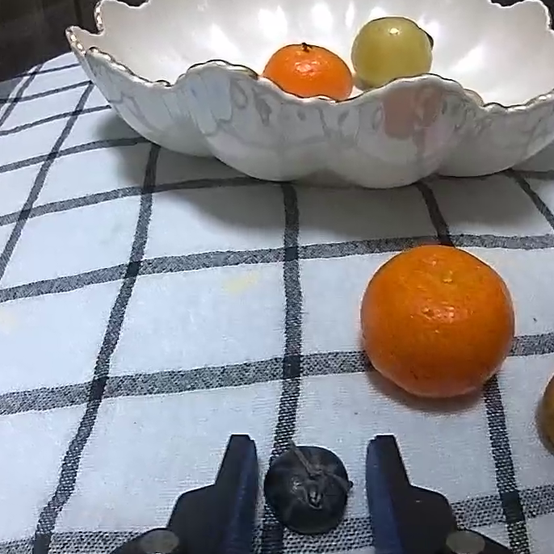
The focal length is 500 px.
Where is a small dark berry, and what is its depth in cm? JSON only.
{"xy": [307, 490], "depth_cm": 11.2}
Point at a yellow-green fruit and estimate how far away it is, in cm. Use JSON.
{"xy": [391, 52], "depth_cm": 24.6}
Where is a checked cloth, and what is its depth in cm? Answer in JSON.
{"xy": [35, 341], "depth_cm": 15.4}
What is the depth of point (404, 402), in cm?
14.2
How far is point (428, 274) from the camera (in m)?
0.130
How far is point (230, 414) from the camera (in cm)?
13.8
